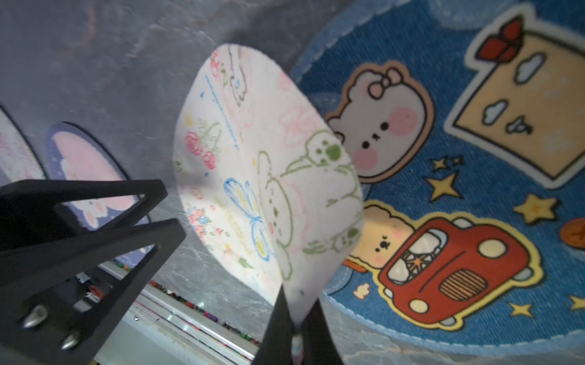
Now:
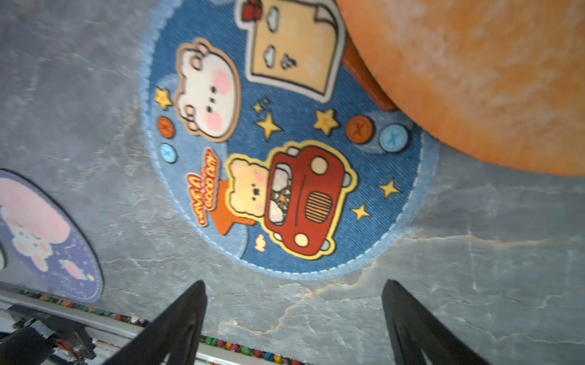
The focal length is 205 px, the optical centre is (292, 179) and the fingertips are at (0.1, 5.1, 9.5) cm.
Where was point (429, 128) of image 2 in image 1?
out of view
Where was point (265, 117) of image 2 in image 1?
[444, 177]
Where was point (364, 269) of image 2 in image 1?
[484, 356]
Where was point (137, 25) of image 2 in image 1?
[303, 20]
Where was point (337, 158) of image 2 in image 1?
[525, 250]
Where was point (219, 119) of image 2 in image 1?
[374, 159]
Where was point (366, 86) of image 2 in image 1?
out of view
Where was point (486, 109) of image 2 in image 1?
out of view
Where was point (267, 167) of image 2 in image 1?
[414, 226]
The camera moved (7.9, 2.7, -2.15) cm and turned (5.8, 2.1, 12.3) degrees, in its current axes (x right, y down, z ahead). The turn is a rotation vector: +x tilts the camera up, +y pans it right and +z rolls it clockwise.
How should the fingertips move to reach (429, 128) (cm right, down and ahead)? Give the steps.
Same point in image 1: out of view, so can't triangulate
Depth ≈ 9.1 cm
Right of the camera ≈ 6.1 cm
Down from the camera ≈ -2.1 cm
Offset = (right, down, depth) − fingertips = (6.1, -2.1, 9.1) − (0.1, 5.1, 9.5) = (6.0, -7.2, -0.4) cm
Between the fingers? no
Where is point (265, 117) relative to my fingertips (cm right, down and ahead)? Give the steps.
Same point in image 1: (444, 177)
Lens distortion: small
With the camera's turn undone = (444, 177) rotated by (-5.8, -2.1, -12.3) degrees = (431, 167)
Parallax in x = 431 − 265 = 166 px
Pixels from centre = 431 − 292 = 139 px
Depth = (focal length × move right − pixels from centre × move ahead) ÷ parallax = (205 × 7.9 − 139 × (-2.15)) ÷ 166 = (1619.5 − (-298.85)) ÷ 166 = 1918.35 ÷ 166 = 11.6 cm
Right of the camera ≈ -1.5 cm
Down from the camera ≈ -3.3 cm
Offset = (right, down, depth) − fingertips = (-1.5, -3.3, 11.6) − (0.1, 5.1, 9.5) = (-1.6, -8.4, 2.1) cm
Between the fingers? no
